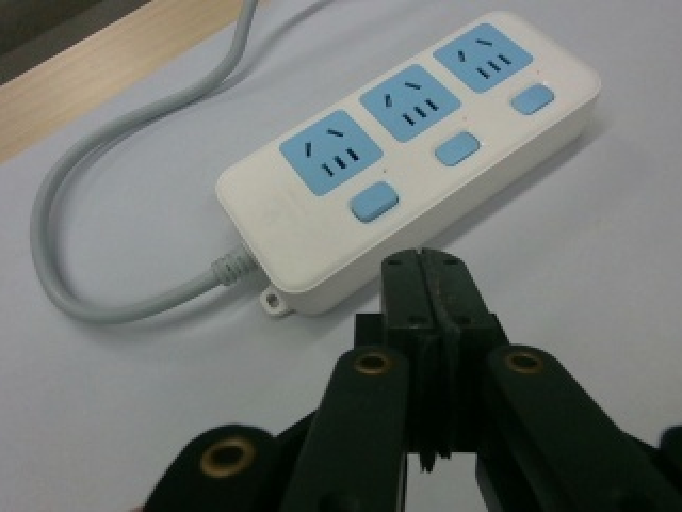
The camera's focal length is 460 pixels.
the power strip at x=339, y=197 tip-to-tip length (millimeters) ... 167
the power strip at x=339, y=197_width (millimeters) ... 75
3D distance between the blue button at x=376, y=199 and the power strip at x=339, y=197 (millimeters) ... 15
depth at the power strip at x=339, y=197 (millimeters) ... 187
measured depth of the blue button at x=376, y=199 (millimeters) ... 183
